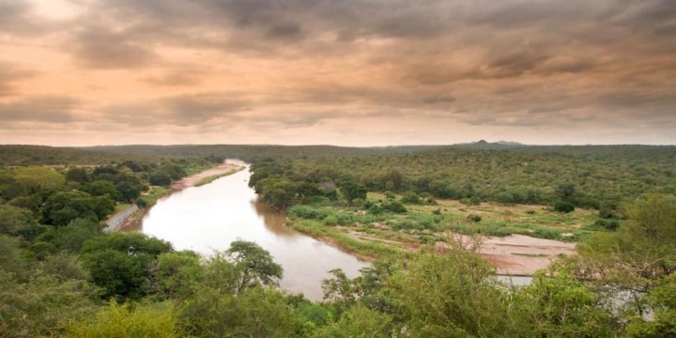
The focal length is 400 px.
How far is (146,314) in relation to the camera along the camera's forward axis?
12031mm

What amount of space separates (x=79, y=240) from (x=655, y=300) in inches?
1350

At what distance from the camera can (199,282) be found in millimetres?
18578

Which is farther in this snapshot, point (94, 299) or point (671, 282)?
point (94, 299)

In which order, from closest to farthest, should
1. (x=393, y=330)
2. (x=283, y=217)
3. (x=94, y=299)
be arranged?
1. (x=393, y=330)
2. (x=94, y=299)
3. (x=283, y=217)

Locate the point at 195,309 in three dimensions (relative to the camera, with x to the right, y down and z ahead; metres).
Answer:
(-5.08, 5.02, 14.42)

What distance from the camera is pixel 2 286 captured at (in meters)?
15.8

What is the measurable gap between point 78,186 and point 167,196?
2179 centimetres

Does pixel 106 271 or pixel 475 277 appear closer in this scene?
pixel 475 277

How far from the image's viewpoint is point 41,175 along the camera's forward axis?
59312 millimetres

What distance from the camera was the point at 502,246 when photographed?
4144 cm

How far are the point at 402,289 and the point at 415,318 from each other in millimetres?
1039

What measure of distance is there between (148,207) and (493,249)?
50.7m

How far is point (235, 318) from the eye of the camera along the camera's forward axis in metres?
14.2

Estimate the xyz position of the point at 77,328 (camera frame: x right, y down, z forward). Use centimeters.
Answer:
(-714, 436, 1105)

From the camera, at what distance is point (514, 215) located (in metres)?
56.9

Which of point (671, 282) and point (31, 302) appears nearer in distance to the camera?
point (671, 282)

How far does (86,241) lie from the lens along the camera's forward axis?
28.8 metres

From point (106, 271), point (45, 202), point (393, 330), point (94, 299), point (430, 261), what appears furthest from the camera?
point (45, 202)

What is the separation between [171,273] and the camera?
2417 cm

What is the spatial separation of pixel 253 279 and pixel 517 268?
23.0 meters

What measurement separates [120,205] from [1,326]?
5186 centimetres

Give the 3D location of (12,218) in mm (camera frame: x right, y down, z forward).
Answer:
(-27316, 4139, 33875)
